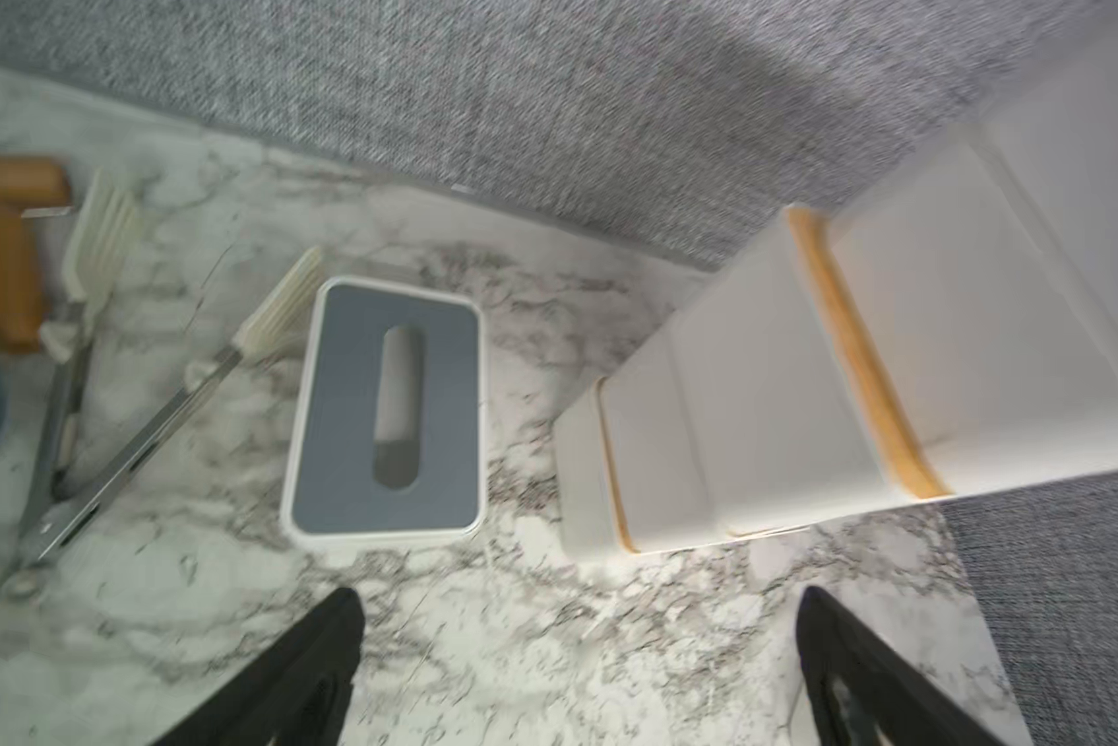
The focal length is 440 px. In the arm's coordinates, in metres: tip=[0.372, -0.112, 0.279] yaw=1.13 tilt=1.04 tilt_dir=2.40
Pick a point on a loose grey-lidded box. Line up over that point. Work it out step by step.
Loose grey-lidded box: at (389, 406)
Where the gripper would land: (396, 611)
Offset right in the image ≈ -0.033 m
Offset up in the image ≈ 0.121 m
Image right, in the arm's axes = (cos(yaw), sin(yaw)) = (cos(1.13), sin(1.13)) = (0.427, 0.904)
Image up, in the arm's axes = (-sin(yaw), cos(yaw)) = (-0.904, 0.427)
Move = offset right * image right + offset up * image up = -0.033 * (0.427, 0.904) + 0.121 * (-0.904, 0.427) = (-0.123, 0.022) m
Goal = tip + move = (0.372, -0.112) + (-0.123, 0.022) = (0.249, -0.090) m
Length of the move = sqrt((-0.123)^2 + 0.022^2) = 0.125 m
Already lined up (within 0.02 m)? 0.125 >= 0.02, so no
